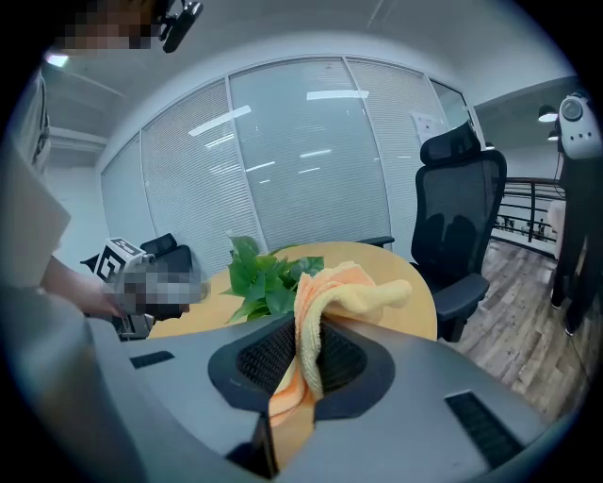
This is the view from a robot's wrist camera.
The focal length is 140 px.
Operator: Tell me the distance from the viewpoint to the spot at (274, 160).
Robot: 101.8 centimeters
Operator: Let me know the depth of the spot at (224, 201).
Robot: 106.5 centimeters
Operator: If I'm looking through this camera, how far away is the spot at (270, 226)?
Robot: 113.3 centimeters
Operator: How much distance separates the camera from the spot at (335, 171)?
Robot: 106.1 centimeters
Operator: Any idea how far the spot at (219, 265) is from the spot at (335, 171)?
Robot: 129.6 centimeters
